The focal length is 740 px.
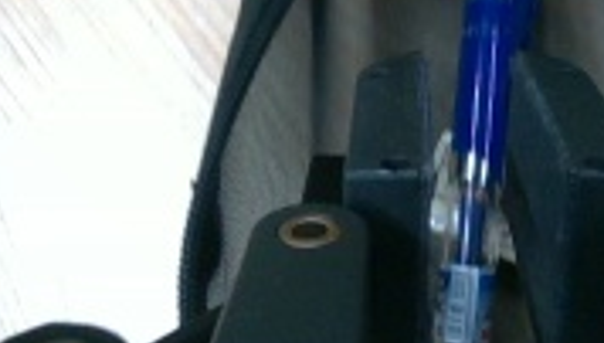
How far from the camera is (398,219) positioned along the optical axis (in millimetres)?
77

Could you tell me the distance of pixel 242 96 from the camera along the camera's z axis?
0.112m

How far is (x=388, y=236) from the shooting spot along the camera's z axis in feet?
0.255

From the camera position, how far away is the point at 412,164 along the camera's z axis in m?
0.077

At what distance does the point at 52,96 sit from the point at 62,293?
0.052 metres

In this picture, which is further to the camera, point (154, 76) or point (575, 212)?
point (154, 76)

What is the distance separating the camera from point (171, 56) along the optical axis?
20.0cm

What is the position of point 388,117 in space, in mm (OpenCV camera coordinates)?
(10, -6, 87)

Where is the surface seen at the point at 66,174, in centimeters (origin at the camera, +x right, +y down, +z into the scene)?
(-5.9, 0.0, 19.8)

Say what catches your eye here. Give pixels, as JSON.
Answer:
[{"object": "blue pen", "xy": [490, 39]}]

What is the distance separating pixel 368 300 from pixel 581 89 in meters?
0.042

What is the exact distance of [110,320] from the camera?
0.186 meters

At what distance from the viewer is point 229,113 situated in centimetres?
10.8

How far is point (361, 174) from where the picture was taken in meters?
0.077

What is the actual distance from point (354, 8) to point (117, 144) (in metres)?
0.070

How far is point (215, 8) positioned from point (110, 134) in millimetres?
43
